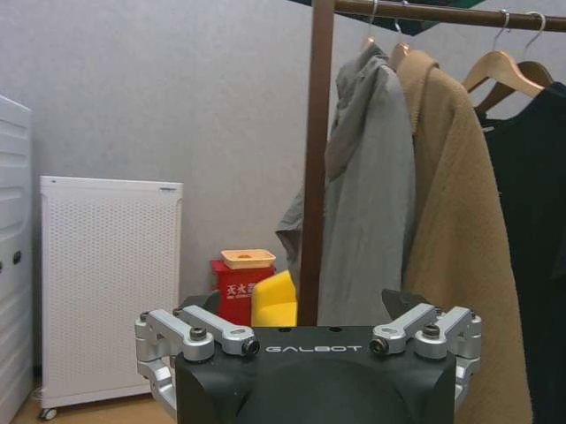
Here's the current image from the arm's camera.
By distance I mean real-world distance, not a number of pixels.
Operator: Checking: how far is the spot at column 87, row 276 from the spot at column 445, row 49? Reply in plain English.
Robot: I get 8 feet.
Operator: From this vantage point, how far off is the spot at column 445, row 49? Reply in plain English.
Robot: Around 7 feet.
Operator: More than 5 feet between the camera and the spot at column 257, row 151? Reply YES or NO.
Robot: YES
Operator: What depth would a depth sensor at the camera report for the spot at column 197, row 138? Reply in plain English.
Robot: 6 feet, roughly.
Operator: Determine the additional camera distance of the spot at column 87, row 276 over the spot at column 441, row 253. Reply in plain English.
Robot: Around 3 feet, I think.
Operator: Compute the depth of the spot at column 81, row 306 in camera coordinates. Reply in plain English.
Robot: 5 feet from the camera.
